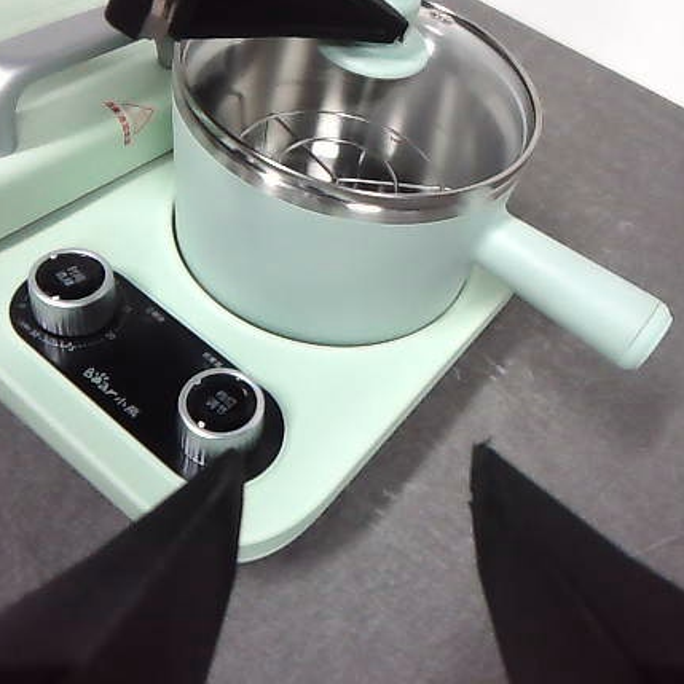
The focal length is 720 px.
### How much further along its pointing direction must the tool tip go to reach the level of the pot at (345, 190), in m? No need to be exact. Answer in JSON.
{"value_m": 0.15}

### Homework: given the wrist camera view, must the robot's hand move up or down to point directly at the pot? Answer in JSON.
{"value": "up"}

